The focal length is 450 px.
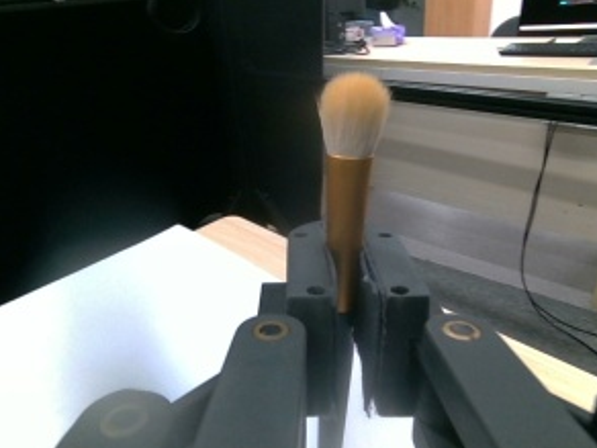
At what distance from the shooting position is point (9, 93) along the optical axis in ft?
3.827

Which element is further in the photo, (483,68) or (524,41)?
(524,41)

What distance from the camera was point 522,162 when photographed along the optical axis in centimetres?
135.9

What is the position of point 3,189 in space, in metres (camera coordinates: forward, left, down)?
(1.204, 0.804, -0.094)

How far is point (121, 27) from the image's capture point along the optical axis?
1348 mm

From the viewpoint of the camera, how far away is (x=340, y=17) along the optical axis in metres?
2.010

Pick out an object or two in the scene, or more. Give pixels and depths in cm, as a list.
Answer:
- keyboard (595, 50): 127.4 cm
- desk (524, 64): 126.0 cm

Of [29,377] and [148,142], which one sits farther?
[148,142]

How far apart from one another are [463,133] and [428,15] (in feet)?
11.834

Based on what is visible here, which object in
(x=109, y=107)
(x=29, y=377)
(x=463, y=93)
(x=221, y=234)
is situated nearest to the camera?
(x=29, y=377)

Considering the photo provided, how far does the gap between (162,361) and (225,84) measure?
1346 mm

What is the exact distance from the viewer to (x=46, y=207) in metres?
1.298

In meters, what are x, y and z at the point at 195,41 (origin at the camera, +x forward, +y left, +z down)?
(1.549, 0.358, -0.631)

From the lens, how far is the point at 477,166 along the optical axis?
147.0cm

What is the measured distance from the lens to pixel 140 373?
0.437 m

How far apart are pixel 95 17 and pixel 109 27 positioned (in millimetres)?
46

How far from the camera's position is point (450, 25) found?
4.383 metres

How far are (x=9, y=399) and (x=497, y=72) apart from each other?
1.322 meters
